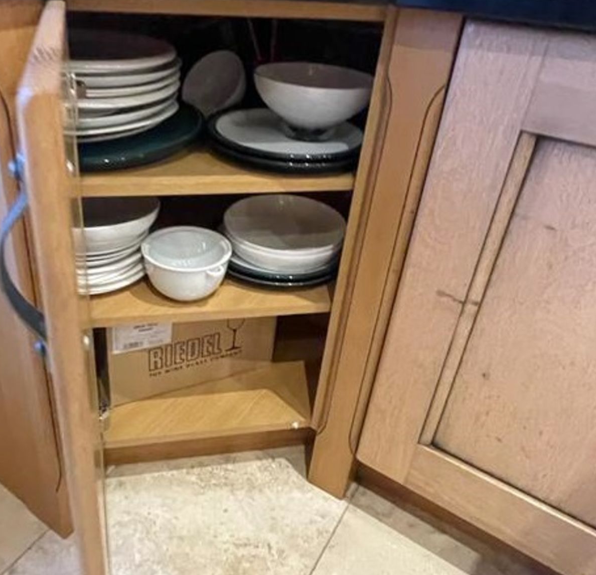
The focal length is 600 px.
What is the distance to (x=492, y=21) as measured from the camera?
0.69m

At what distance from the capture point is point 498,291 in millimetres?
827

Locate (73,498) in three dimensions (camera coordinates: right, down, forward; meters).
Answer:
(-0.18, 0.17, 0.46)

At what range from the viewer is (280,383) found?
1.22 m

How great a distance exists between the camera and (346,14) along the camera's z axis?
2.47ft

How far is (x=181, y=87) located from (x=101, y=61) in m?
0.38

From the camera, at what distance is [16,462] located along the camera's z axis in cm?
101

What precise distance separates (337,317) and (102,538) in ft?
1.83

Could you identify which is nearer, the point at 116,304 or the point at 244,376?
the point at 116,304

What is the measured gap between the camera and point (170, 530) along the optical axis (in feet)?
3.48

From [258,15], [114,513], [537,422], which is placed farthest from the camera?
[114,513]

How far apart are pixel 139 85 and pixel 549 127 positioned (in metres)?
0.50

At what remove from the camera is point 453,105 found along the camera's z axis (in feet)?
2.46

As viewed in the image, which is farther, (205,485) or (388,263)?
(205,485)

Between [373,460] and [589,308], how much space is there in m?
0.45

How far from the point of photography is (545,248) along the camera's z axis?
77 centimetres

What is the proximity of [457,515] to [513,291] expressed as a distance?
0.43 metres

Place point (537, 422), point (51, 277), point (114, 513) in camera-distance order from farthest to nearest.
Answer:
point (114, 513) → point (537, 422) → point (51, 277)

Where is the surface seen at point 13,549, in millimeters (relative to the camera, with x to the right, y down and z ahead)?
(-501, 462, 990)

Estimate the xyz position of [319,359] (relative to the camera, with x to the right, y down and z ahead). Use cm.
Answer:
(4, 16, 129)

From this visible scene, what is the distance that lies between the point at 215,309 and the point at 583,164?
54 centimetres

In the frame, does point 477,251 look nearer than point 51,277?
No

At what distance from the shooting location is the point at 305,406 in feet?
3.85
